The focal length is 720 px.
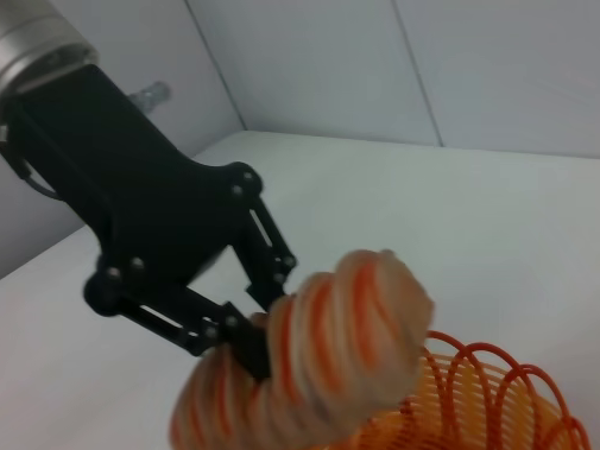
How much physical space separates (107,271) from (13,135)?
67 mm

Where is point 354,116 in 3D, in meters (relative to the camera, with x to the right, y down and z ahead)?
(0.064, -0.128, 0.844)

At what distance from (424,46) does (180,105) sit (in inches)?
20.22

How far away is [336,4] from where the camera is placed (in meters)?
0.742

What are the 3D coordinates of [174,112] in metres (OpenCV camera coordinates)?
(-0.190, -0.171, 1.084)

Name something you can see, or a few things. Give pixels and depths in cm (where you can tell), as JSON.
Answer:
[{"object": "basket", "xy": [506, 432], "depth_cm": 35.2}, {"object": "bread", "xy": [316, 379]}]

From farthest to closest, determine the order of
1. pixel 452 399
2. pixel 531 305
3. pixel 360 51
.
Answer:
1. pixel 360 51
2. pixel 531 305
3. pixel 452 399

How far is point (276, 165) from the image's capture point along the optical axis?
899mm

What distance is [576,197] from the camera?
1.810 ft

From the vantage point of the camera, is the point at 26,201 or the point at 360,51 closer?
the point at 360,51

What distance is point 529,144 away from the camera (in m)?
0.636

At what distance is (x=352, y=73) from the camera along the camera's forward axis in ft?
2.607

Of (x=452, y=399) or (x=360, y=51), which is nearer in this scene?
(x=452, y=399)

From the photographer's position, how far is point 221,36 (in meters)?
1.007

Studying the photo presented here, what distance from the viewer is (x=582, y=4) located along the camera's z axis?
0.508 metres

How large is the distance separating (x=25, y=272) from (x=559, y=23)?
70.9 cm

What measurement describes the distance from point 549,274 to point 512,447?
0.167 meters

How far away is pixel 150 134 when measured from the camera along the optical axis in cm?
27.8
